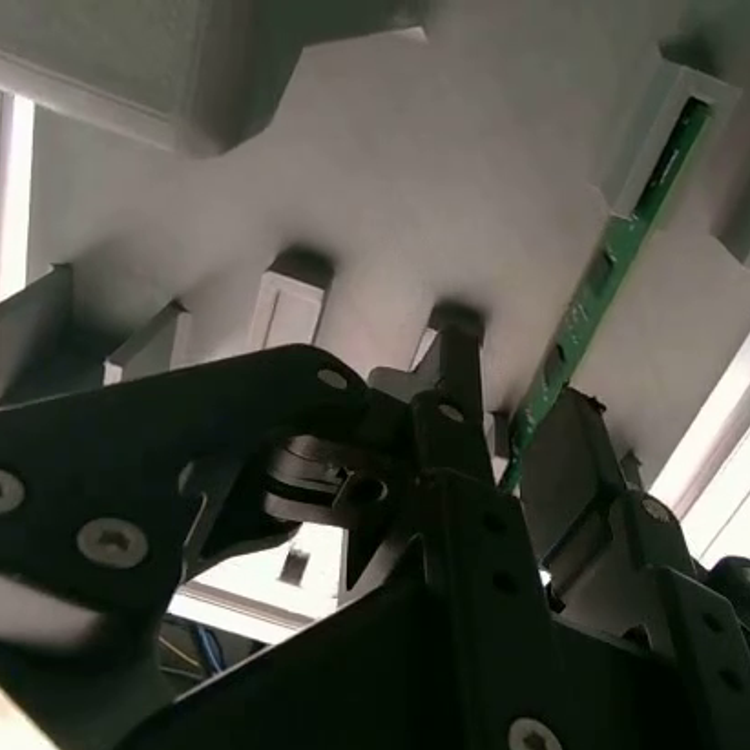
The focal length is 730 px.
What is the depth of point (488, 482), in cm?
10.8
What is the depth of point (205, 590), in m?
0.29
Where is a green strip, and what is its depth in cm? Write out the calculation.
Location: (623, 238)
Edges: (511, 450), (697, 100)
Size in the image = √((697 − 511)² + (450 − 100)²) = 396 px
Actual size ≈ 10.6 cm
Distance from the camera = focal length × actual size ÷ size in the image = 730 × 10.6 ÷ 396 = 19.5 cm
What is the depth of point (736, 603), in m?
0.12
